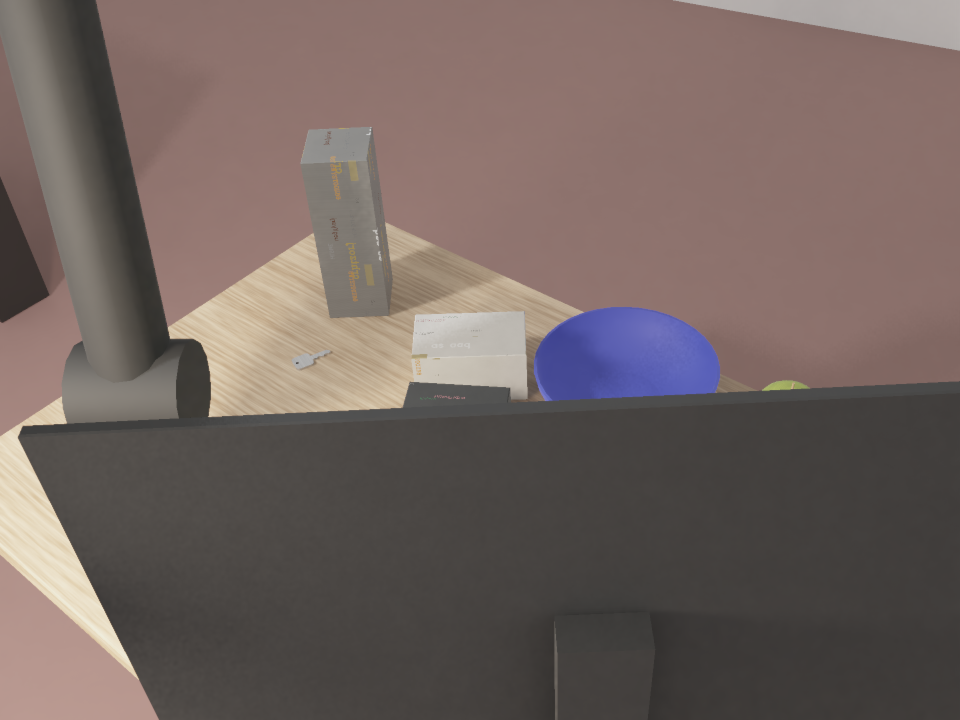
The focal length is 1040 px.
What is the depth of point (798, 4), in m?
3.230
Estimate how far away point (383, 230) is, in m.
1.237
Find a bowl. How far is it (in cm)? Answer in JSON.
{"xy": [624, 356], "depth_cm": 117.0}
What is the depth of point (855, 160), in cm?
264.8
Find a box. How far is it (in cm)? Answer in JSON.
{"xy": [348, 220], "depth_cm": 116.7}
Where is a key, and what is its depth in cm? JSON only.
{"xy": [307, 360], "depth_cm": 120.2}
